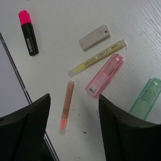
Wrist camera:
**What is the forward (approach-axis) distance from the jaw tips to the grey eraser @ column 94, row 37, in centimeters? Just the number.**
12.1

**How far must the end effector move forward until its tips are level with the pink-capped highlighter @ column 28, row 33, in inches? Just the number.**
7.7

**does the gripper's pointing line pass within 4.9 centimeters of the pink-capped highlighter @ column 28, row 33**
Nope

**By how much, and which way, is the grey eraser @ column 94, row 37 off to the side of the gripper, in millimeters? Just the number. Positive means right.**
31

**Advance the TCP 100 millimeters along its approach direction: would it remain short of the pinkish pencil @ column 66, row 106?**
Nope

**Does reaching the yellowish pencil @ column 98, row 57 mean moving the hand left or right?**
right

